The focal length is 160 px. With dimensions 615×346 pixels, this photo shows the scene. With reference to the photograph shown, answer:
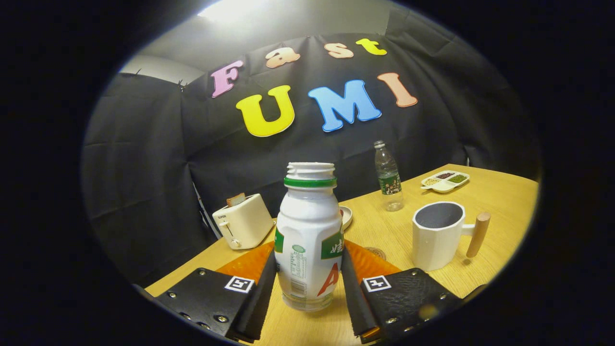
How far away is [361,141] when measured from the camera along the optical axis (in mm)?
730

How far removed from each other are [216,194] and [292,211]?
2.902 ft

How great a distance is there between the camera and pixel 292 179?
101 millimetres

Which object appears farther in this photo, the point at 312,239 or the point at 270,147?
the point at 270,147

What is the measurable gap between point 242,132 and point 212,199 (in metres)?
0.479

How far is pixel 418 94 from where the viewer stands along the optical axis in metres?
0.652

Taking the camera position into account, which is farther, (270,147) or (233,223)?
(270,147)

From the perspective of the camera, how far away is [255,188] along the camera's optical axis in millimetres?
781

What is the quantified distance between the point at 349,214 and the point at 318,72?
835 mm

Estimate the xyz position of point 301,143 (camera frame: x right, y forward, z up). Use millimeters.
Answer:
(-53, 745, 195)

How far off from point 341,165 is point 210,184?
750 millimetres

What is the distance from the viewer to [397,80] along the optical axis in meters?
0.652

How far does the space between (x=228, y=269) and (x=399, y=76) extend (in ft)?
3.712

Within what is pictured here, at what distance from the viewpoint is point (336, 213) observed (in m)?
0.105

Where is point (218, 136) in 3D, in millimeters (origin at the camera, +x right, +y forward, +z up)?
(-536, 749, 278)

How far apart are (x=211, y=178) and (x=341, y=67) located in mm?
1049

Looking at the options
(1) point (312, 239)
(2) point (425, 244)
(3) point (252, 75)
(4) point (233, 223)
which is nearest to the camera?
(1) point (312, 239)

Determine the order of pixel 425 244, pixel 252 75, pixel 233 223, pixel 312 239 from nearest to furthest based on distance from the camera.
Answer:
pixel 312 239 < pixel 425 244 < pixel 233 223 < pixel 252 75

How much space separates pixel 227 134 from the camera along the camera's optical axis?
2.452ft

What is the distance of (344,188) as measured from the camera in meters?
0.762

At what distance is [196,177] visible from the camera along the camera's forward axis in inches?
30.83

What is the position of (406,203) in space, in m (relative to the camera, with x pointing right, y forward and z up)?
(0.268, 0.389, -0.080)
